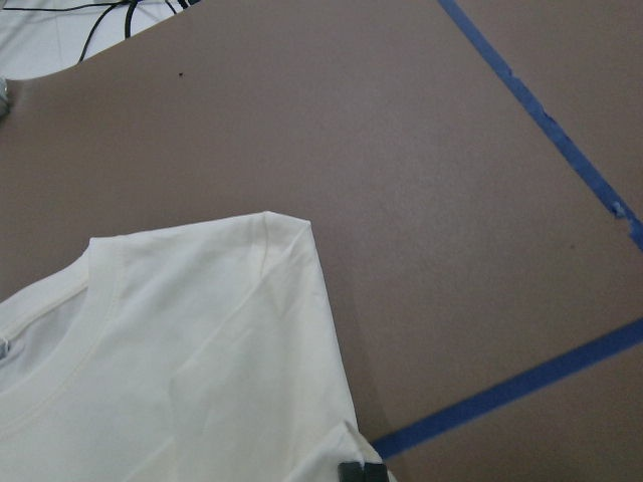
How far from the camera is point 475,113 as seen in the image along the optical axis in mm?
310

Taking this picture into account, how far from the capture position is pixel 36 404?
0.292 meters

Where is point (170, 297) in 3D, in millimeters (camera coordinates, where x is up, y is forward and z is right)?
(-38, 303, -99)

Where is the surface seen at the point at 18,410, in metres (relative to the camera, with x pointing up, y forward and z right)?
(-0.109, 0.293, -0.193)

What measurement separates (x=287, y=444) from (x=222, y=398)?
4.5cm

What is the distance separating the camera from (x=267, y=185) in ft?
1.064

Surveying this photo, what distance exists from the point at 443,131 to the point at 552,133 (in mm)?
66

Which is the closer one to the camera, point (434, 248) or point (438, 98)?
point (434, 248)

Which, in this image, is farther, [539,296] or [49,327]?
[49,327]

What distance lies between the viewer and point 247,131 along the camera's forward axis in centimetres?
35.1

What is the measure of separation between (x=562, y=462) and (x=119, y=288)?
0.912ft

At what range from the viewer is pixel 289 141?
33.7cm

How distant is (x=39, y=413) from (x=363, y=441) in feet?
0.727

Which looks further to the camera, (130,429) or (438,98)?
(438,98)

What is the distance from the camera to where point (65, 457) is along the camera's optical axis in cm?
27.1

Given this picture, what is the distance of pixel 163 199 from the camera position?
34.1 centimetres

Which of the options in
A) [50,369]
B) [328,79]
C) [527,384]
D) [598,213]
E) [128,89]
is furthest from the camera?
[128,89]

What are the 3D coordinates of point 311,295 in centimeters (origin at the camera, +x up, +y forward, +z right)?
(-3.3, 27.2, -0.6)

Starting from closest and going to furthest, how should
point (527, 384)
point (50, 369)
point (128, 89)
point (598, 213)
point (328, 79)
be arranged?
point (527, 384) < point (598, 213) < point (50, 369) < point (328, 79) < point (128, 89)

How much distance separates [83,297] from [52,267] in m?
0.043

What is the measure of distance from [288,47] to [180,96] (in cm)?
9.8

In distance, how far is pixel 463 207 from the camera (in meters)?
0.283

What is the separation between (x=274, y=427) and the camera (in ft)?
0.805
